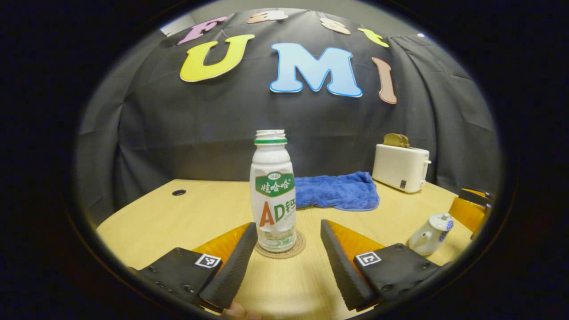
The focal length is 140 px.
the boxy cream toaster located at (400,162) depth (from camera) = 40.4 cm
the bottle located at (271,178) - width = 5.7 cm
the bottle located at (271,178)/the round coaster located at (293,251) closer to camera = the bottle
